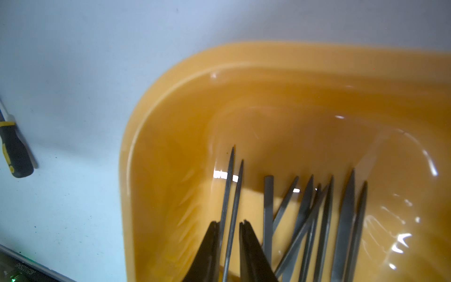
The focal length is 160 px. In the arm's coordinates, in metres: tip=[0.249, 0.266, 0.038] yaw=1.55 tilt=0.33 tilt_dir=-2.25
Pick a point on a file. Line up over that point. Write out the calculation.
File: at (234, 212)
Spot straight below the gripper: (236, 200)
Offset right in the picture ≈ -0.001 m
Offset up in the picture ≈ -0.009 m
Picture right, in the arm's axes = (cos(yaw), sin(yaw)) = (cos(1.55), sin(1.55)) = (0.021, 1.000)
Picture up, in the arm's axes = (-sin(yaw), cos(yaw)) = (-1.000, 0.021)
Move = offset right · picture right + offset up · picture up = -0.001 · (0.021, 1.000) + (-0.009) · (-1.000, 0.021) = (0.009, -0.001) m
New position = tip + move = (0.249, 0.266) + (0.009, -0.001) = (0.258, 0.265) m
Distance to move = √(0.009² + (-0.001)²) = 0.009 m
Already lined up (within 0.02 m)? 0.009 < 0.02, so yes
